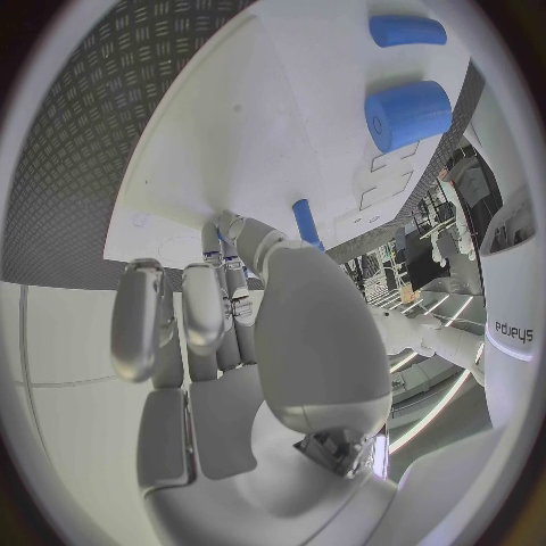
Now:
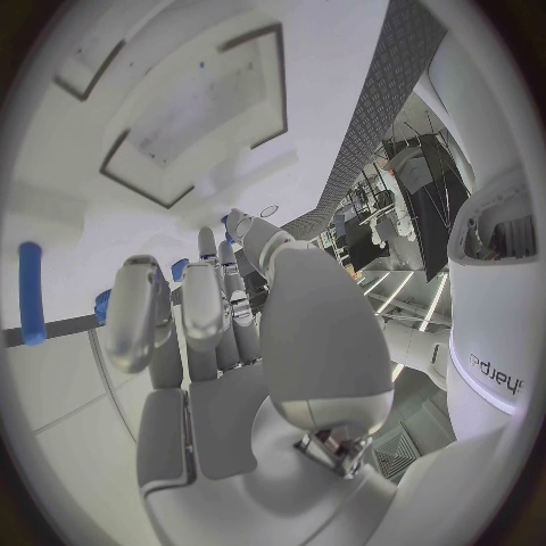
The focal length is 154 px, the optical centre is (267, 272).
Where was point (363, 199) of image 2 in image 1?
[424, 211]
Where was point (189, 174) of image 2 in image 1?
[372, 198]
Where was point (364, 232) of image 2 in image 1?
[424, 247]
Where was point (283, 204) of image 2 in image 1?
[381, 215]
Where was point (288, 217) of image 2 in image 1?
[378, 224]
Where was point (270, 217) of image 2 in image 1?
[371, 223]
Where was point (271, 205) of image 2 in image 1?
[376, 215]
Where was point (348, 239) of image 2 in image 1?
[407, 254]
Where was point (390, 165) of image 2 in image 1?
[449, 176]
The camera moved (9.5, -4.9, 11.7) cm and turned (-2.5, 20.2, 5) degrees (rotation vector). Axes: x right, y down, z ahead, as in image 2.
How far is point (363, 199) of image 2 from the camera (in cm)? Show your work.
Match in image 1: (424, 211)
Lens distortion: too large to triangulate
Depth ≈ 236.0 cm
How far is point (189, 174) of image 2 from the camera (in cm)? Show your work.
Match in image 1: (372, 198)
Lens distortion: too large to triangulate
Depth ≈ 6.0 cm
